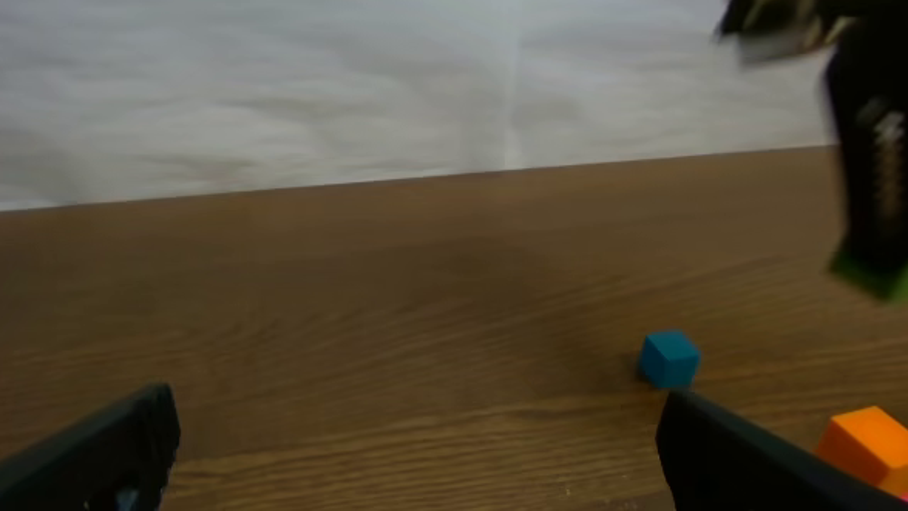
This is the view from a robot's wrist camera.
The along-axis distance from the fingertips to the blue cube at [672, 355] works out to 19.7 cm.
To center the orange cube at [867, 446] on the tool axis, the gripper moves 20.6 cm right and 11.8 cm down.
The remaining forward travel before the fingers are even with the orange cube at [867, 446] is 10.6 cm.
The TCP must translate sideways to align with the blue cube at [672, 355], by 15.9 cm right.
